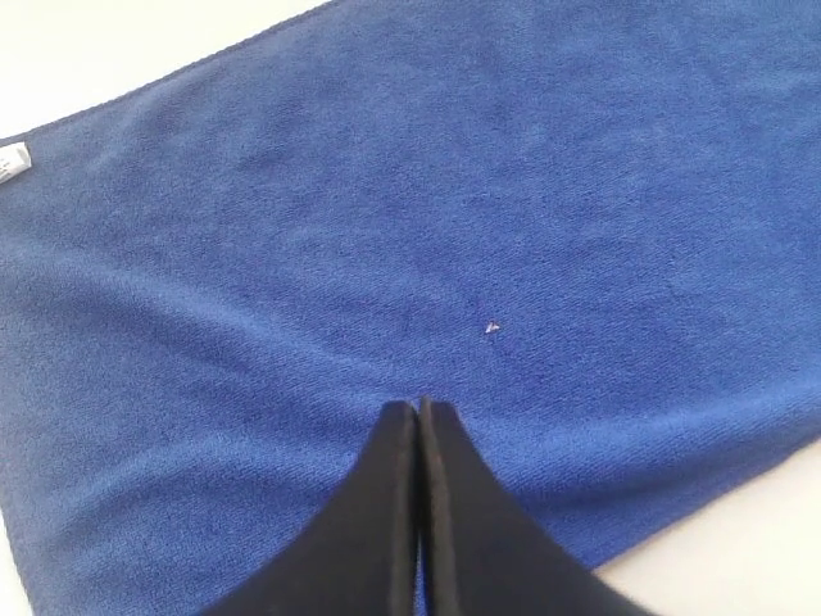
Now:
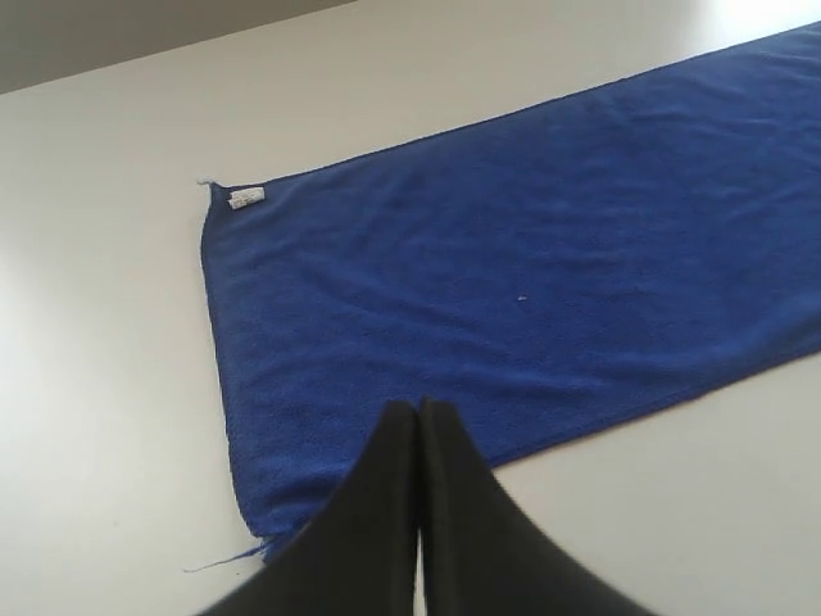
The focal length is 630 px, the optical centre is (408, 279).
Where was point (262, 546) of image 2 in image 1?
out of view
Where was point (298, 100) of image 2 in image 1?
out of view
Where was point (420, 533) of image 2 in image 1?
on the gripper
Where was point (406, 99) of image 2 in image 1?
out of view
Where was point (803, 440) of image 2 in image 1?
out of view
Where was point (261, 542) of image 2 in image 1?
out of view
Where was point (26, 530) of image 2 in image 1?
out of view
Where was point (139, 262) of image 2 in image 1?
out of view
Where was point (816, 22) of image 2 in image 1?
out of view
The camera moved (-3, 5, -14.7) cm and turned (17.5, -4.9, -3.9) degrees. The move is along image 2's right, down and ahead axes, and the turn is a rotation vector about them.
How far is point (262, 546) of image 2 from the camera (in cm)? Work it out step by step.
Match in image 1: out of view, so can't triangulate
Estimated depth ≈ 32.3 cm
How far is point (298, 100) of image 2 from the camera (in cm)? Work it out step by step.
Match in image 1: out of view, so can't triangulate
Estimated depth ≈ 60.8 cm
